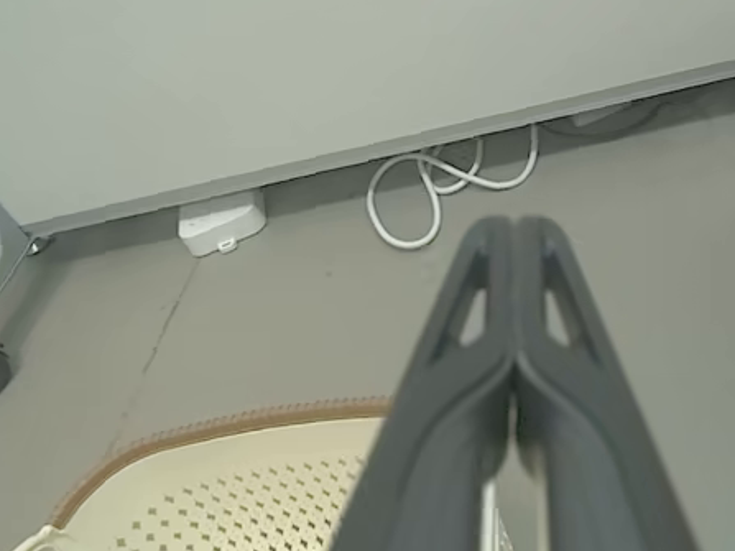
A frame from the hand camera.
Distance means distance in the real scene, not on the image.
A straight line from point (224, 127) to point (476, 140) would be 27 centimetres long.
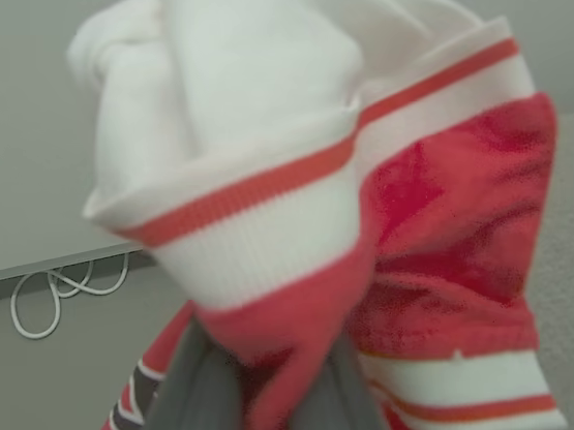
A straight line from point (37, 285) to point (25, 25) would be 46 centimetres long.
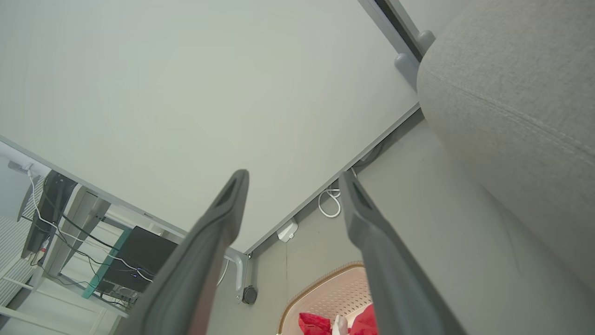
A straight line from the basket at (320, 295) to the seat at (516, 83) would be 52 centimetres long.
